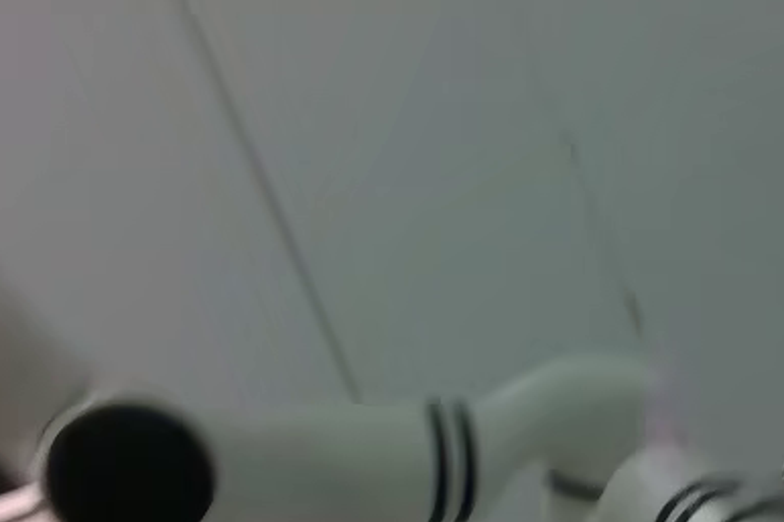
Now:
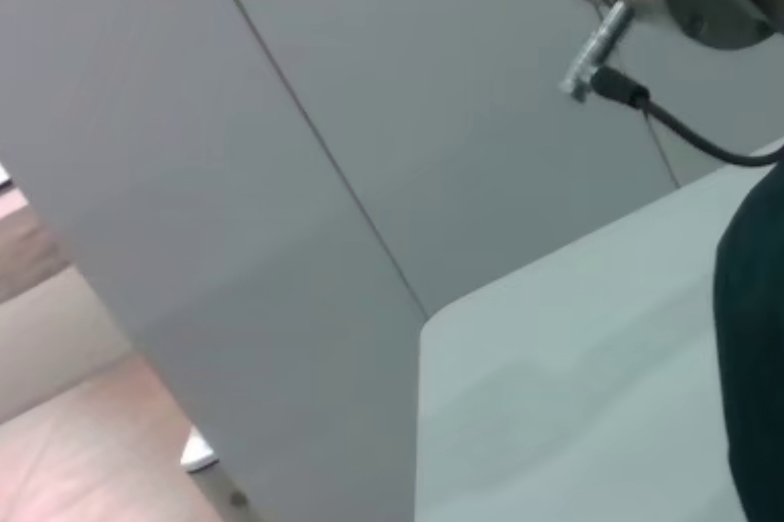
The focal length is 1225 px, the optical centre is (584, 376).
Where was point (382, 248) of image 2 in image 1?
out of view
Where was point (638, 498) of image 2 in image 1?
out of view
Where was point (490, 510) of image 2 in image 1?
out of view
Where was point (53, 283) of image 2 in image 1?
out of view
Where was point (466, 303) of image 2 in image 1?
out of view
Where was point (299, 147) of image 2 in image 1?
out of view
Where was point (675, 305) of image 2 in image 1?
out of view
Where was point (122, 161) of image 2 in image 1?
out of view
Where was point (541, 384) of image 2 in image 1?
out of view
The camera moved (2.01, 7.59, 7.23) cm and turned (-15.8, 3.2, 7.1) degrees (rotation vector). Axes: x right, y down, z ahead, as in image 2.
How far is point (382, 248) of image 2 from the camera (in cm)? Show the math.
In image 1: out of view, so can't triangulate
Depth by eye ≈ 155.6 cm
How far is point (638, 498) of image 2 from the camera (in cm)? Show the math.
In image 1: out of view, so can't triangulate
Depth by eye ≈ 51.6 cm
